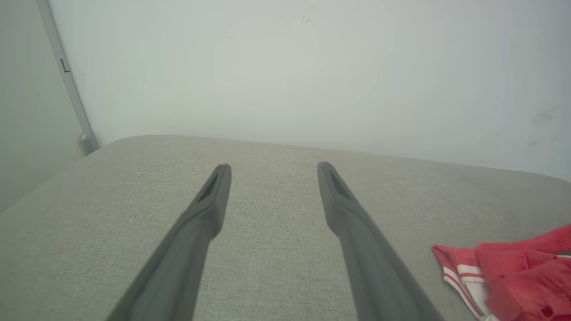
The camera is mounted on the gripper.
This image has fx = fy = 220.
the spot at pixel <469, 254> or the spot at pixel <406, 200> farther away	The spot at pixel <406, 200>
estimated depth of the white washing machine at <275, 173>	Can't see any white washing machine
the spot at pixel <145, 120> camera depth	69.6 cm
the wall at <312, 66> vs the spot at pixel <77, 116> farther	The spot at pixel <77, 116>
